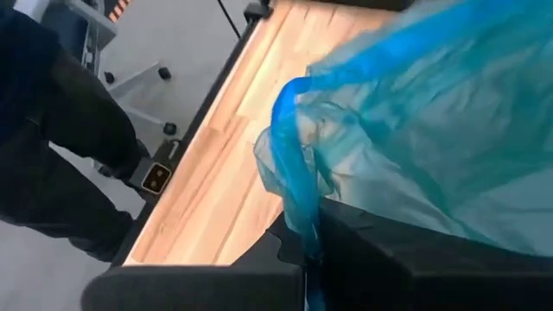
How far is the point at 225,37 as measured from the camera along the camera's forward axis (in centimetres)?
161.9

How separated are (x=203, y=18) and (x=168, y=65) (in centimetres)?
37.7

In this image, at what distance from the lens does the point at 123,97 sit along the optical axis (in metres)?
1.615

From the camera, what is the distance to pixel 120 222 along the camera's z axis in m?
0.832

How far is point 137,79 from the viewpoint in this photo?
5.126 ft

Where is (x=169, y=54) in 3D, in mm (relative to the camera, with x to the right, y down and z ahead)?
(-652, -616, 1677)

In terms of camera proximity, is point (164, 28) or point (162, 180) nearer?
point (162, 180)

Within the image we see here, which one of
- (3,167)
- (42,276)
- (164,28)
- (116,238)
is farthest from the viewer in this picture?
(164,28)

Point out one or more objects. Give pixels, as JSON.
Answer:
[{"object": "bag", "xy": [415, 130]}]

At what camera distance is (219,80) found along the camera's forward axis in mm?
522

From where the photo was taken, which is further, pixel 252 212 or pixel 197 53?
pixel 197 53

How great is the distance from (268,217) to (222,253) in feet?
0.273

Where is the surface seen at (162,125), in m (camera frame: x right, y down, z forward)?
(-0.590, -0.161, 1.428)

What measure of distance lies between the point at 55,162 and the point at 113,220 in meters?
0.230

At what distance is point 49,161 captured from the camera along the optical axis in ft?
2.120

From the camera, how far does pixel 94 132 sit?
76.9cm

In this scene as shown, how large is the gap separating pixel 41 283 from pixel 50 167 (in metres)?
1.105

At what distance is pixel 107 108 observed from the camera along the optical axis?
784 mm
